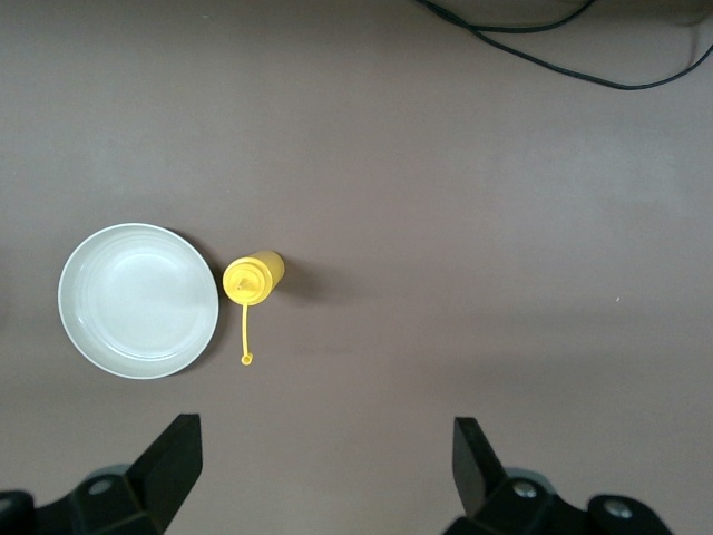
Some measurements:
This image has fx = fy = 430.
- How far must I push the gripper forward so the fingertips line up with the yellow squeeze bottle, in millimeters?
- 251 mm or so.
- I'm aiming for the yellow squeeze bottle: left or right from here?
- I'd say left.
